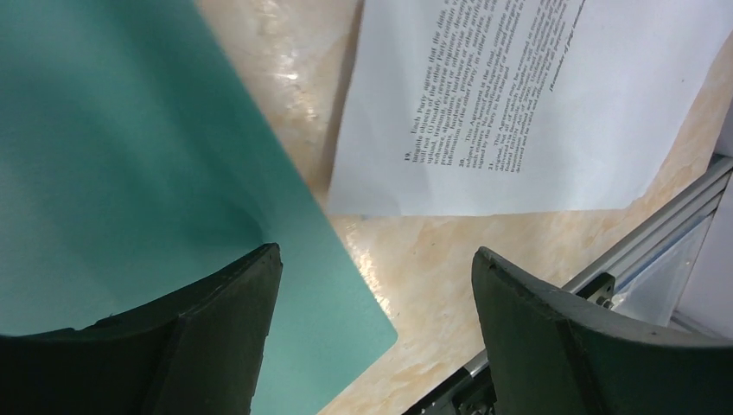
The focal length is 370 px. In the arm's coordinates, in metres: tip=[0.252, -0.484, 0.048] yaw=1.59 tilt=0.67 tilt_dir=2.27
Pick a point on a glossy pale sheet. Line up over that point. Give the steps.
Glossy pale sheet: pixel (286, 38)
Where the gripper would land: (339, 225)
Offset right in the picture ≈ -0.018 m
Offset up in the picture ≈ 0.078 m
Picture right, in the arm's axes = (cos(yaw), sin(yaw)) = (cos(1.59), sin(1.59)) = (-0.019, 1.000)
Picture up, in the arm's axes = (-sin(yaw), cos(yaw)) = (-1.000, -0.019)
Move = offset right · picture right + offset up · picture up = -0.018 · (-0.019, 1.000) + 0.078 · (-1.000, -0.019) = (-0.078, -0.019) m
New position = tip + move = (0.252, -0.484) + (-0.078, -0.019) = (0.174, -0.503) m
Length of the move = √((-0.078)² + (-0.019)²) = 0.080 m
Lined up before the move (within 0.02 m)? 0.080 ≥ 0.02, so no
